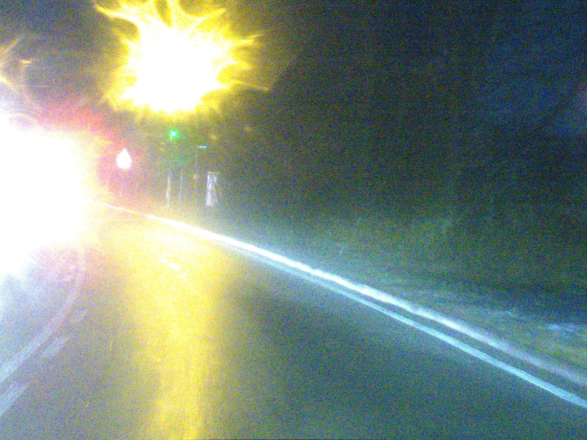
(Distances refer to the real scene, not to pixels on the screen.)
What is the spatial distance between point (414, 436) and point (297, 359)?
3.54 m

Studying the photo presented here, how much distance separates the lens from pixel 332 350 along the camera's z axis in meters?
12.1

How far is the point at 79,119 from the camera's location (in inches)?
2776

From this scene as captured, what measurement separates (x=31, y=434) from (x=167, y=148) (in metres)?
63.8

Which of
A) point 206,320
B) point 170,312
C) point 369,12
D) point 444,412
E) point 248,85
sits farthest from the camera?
point 248,85

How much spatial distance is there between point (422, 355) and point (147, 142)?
60.3m

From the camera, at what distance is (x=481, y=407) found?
356 inches

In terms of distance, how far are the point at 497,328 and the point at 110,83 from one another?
5957cm

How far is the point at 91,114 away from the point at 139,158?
365cm

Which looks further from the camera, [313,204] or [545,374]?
[313,204]

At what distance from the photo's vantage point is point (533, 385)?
10.1 metres

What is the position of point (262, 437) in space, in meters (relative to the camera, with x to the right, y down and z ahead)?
(-0.19, 1.35, 7.87)

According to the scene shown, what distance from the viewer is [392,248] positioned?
26.1m

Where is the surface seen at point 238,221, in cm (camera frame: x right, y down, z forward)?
(-181, 6, 4131)

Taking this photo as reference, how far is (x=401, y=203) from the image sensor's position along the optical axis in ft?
85.9

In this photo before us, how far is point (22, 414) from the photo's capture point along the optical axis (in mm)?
8552

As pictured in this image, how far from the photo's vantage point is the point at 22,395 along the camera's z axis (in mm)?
9539

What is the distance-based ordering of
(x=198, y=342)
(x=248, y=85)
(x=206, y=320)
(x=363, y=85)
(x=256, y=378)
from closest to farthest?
(x=256, y=378) → (x=198, y=342) → (x=206, y=320) → (x=363, y=85) → (x=248, y=85)

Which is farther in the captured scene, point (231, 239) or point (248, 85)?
point (248, 85)

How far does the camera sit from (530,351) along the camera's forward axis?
1177 cm

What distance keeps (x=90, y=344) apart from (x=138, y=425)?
440 centimetres

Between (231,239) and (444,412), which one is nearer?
(444,412)

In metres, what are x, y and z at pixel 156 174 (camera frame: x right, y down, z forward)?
(-7.80, -2.56, 71.20)
